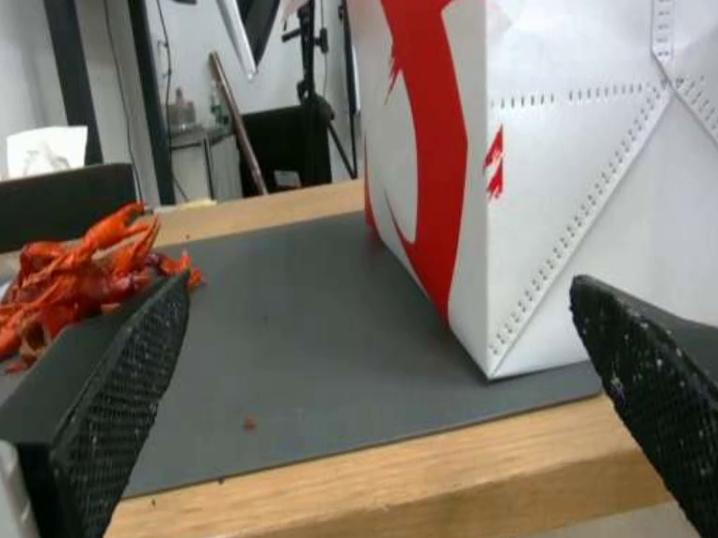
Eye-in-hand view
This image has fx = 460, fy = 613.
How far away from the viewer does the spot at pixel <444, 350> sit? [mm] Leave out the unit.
254
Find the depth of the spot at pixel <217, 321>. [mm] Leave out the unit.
329
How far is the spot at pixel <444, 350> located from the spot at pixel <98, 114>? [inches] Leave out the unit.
40.1
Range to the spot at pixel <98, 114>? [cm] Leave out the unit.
99.5
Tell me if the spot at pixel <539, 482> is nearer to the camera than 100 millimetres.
No
